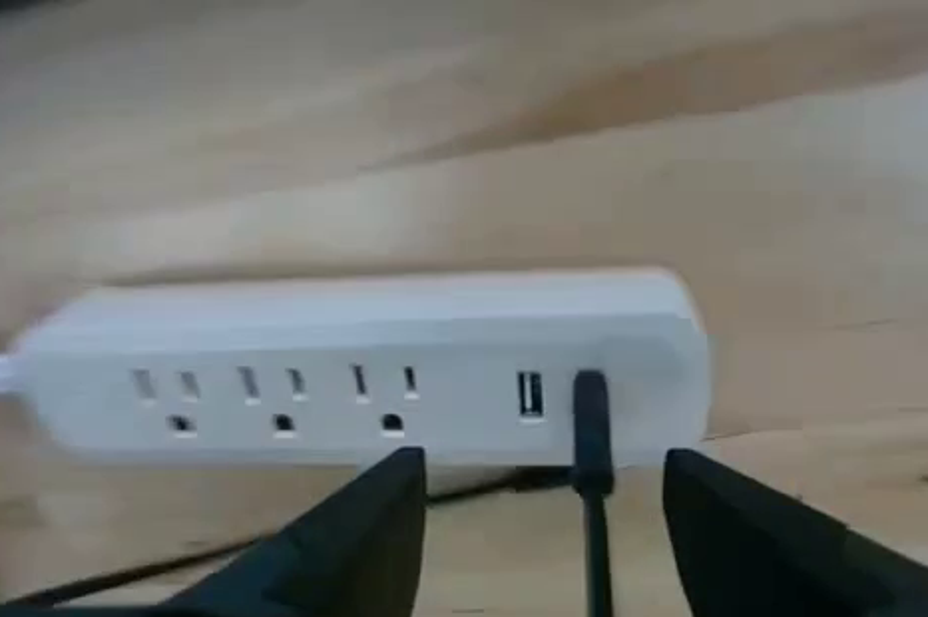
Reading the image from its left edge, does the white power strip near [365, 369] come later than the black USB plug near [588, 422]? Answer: no
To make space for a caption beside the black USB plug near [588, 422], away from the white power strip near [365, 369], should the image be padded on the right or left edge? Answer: right
